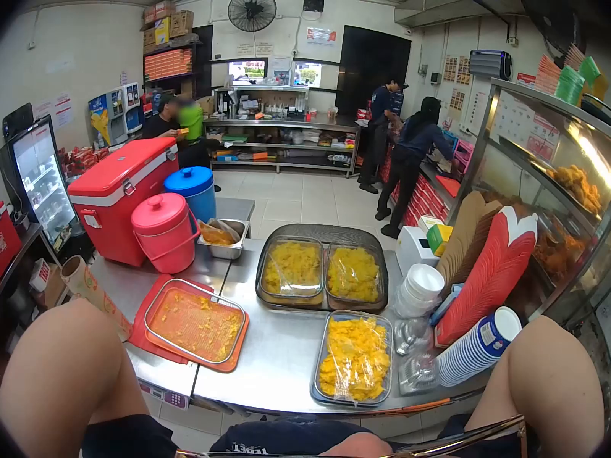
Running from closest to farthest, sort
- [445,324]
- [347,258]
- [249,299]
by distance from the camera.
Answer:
[445,324] → [249,299] → [347,258]

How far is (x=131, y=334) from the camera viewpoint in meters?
0.559

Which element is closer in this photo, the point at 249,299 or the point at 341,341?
the point at 341,341

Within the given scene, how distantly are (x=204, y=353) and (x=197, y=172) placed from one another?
68.7 centimetres

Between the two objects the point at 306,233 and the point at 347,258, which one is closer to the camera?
the point at 347,258

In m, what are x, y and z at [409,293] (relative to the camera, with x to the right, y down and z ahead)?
(0.329, 0.206, 0.679)

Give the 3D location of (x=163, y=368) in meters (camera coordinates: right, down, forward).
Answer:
(-0.426, 0.414, 0.517)

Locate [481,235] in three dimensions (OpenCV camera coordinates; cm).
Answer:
(48.8, 1.8, 52.0)

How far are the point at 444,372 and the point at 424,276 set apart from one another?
0.325 metres

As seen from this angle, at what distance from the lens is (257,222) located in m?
2.371

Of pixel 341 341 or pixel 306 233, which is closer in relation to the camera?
pixel 341 341

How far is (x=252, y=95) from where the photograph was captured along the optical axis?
10.318ft

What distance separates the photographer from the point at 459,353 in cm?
48.7

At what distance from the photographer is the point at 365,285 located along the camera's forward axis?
0.780 m

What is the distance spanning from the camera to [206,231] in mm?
788

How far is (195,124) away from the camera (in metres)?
2.539

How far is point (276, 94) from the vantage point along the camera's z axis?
310.4 centimetres

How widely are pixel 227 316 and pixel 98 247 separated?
2.060ft

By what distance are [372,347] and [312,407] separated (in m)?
0.252

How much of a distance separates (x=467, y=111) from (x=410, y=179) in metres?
1.171

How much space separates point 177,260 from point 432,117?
2.117 metres

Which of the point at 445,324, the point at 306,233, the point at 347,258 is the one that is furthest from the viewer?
the point at 306,233

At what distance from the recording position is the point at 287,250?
0.903 meters
